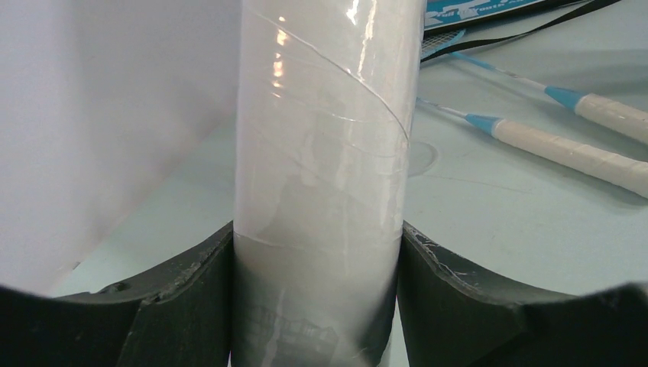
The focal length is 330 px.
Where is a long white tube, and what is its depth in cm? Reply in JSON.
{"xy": [329, 50], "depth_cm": 8.4}
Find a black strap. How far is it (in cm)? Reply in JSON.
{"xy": [448, 50], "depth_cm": 55.0}
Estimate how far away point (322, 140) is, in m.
0.088
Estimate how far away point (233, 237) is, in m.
0.115
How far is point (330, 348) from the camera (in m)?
0.099
